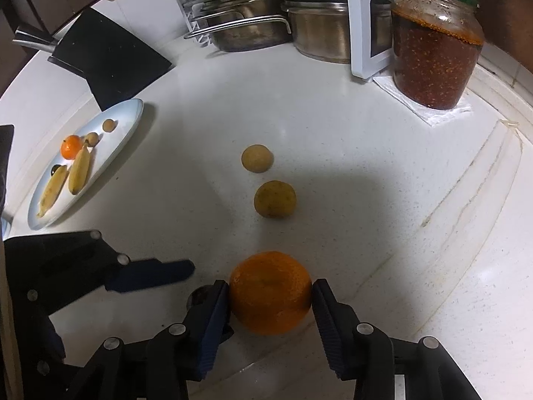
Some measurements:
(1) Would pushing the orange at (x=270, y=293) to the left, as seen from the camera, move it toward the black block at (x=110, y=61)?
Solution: yes
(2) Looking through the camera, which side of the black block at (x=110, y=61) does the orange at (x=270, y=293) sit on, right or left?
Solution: right
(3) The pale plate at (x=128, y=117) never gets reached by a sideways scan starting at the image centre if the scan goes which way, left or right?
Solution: right
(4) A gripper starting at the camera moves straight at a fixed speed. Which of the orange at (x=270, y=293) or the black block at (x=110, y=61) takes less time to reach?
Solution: the orange
